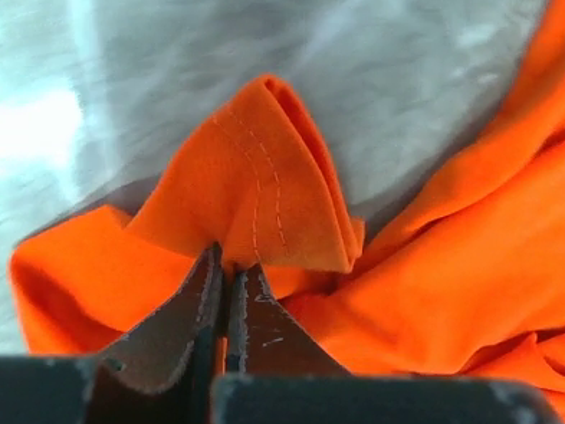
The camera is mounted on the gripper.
| pixel 76,74 distance to camera | 14.3 centimeters |
| depth at pixel 281,7 | 14.6 centimeters |
| measured depth of pixel 153,92 | 15.0 centimeters |
